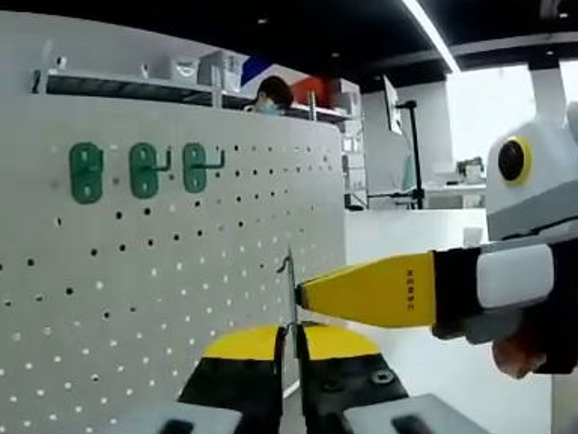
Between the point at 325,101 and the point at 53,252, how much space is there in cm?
451.6

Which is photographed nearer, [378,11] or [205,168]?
[205,168]

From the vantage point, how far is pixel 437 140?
5.071 metres

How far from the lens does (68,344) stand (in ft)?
0.612

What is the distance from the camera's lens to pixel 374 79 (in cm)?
503.9

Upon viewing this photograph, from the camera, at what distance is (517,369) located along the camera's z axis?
0.131 metres

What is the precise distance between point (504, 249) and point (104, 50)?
3038mm

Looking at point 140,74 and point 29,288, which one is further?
point 140,74

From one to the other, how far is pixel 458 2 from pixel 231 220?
13.923 ft

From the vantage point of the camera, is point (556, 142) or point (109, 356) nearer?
point (556, 142)

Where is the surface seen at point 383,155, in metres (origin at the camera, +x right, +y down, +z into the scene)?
(1.613, -1.015, 5.223)

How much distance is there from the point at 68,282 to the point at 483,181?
13.236 ft

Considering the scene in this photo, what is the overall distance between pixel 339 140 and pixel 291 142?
0.124 m

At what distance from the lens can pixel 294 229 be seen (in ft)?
1.303

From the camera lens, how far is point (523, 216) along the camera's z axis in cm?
13.7

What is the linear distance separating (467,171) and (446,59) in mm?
1913

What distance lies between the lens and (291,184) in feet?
1.270

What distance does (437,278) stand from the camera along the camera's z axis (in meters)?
0.099

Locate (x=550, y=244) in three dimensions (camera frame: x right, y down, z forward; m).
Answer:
(0.099, 0.015, 0.091)

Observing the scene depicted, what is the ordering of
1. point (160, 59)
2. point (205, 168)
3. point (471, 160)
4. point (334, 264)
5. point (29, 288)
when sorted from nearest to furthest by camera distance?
point (29, 288) < point (205, 168) < point (334, 264) < point (160, 59) < point (471, 160)

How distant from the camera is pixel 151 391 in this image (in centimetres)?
24.3

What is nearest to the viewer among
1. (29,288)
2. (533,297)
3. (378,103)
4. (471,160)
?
(533,297)

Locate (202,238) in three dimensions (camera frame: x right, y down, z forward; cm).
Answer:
(-8.0, 2.1, 28.8)
